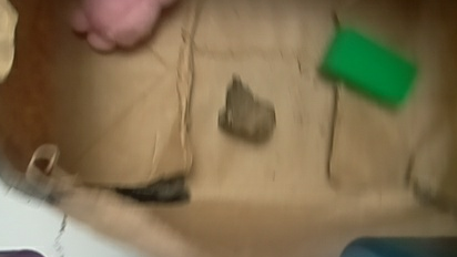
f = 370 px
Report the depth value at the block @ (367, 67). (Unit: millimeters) approx. 259 mm
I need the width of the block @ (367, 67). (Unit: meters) approx. 0.039 m
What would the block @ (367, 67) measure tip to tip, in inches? approx. 2.7 in
